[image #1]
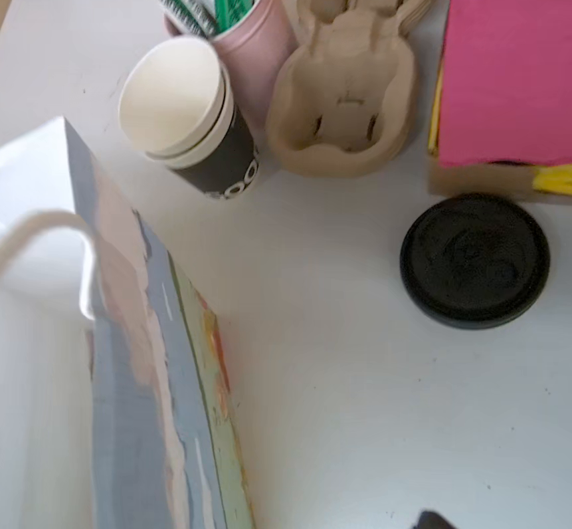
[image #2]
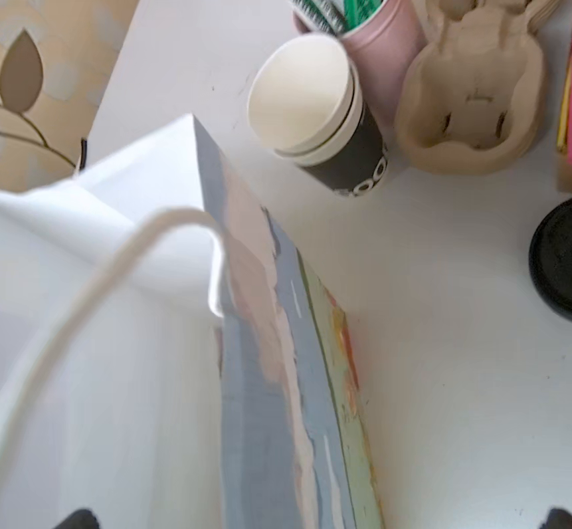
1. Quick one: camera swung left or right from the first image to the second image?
Left
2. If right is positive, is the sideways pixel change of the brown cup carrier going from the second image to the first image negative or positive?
Negative
